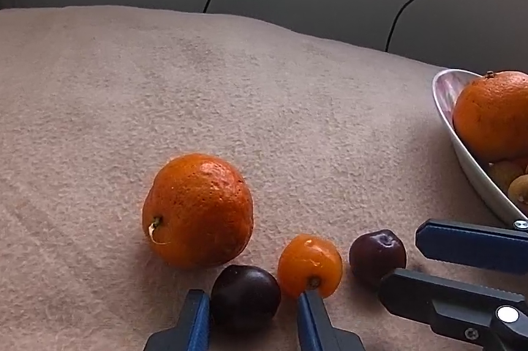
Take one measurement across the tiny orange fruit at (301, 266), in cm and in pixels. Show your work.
Actual size ≈ 2.3 cm
Opposite edges: (277, 266), (342, 266)
Apparent size = 342 - 277 = 65 px
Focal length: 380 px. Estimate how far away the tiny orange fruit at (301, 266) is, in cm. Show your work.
Depth = focal length * actual size / apparent size = 380 * 2.3 / 65 = 13.4 cm
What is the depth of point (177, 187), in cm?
11.8
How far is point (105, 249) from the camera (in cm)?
13.1
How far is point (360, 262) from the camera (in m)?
0.142
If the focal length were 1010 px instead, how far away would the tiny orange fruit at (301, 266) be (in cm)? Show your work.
Depth = focal length * actual size / apparent size = 1010 * 2.3 / 65 = 35.7 cm
